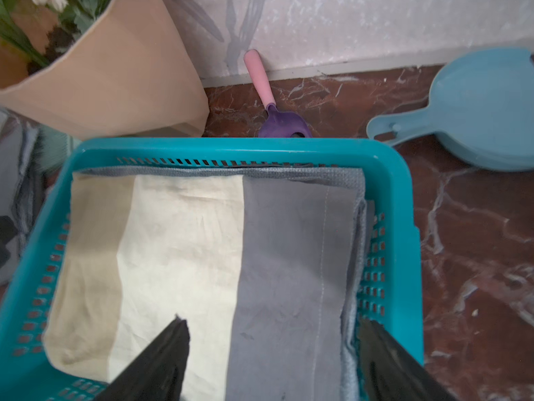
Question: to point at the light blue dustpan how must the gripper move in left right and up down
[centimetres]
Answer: 24.0 right, 5.2 up

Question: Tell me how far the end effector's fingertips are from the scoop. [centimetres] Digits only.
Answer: 32.4

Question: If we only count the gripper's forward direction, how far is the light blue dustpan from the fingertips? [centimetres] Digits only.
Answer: 20.8

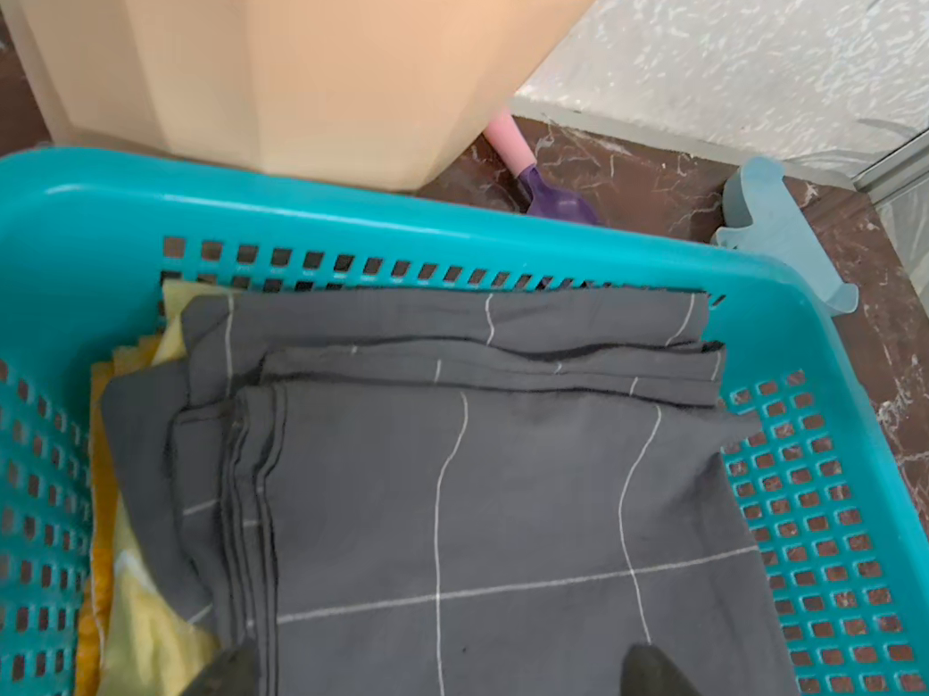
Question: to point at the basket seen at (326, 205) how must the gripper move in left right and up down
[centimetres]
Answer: 3.4 left, 3.8 up

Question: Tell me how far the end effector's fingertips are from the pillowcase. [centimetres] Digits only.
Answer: 12.6

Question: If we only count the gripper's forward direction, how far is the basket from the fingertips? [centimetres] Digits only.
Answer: 12.1

